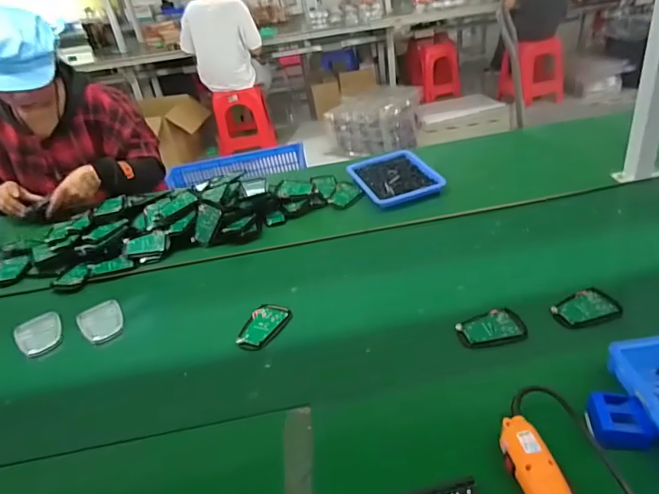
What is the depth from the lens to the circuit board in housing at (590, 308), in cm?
69.4
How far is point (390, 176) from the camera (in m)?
1.10
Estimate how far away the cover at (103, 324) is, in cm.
80.5
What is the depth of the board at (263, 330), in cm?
74.6
